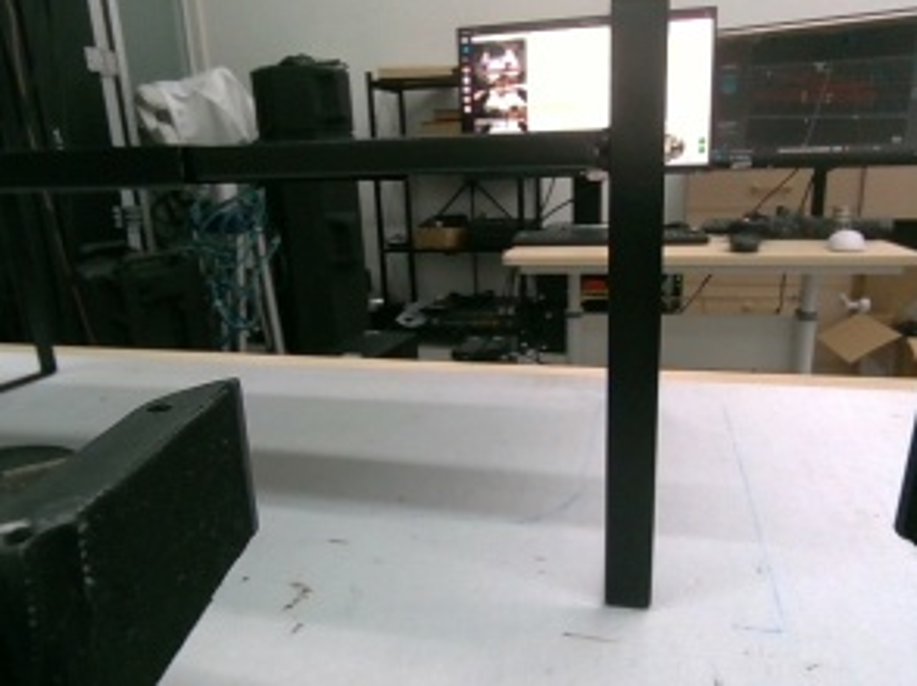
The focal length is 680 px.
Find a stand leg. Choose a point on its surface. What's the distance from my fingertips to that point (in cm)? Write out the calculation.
Where the fingertips would meet: pixel (564, 414), depth ≈ 11.2 cm
Stand leg: pixel (634, 304), depth ≈ 19.1 cm
Forward = object depth - fingertip depth = 19.1 - 11.2 = 7.9 cm
Right of the fingertips ≈ 2.6 cm
Down from the fingertips ≈ -2.5 cm
Straight-line distance = √(forward² + right² + down²) = √(7.9² + 2.6² + (-2.5)²) = 8.7 cm
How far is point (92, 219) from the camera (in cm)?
220.5
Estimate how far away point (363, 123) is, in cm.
321.2
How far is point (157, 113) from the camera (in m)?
2.516
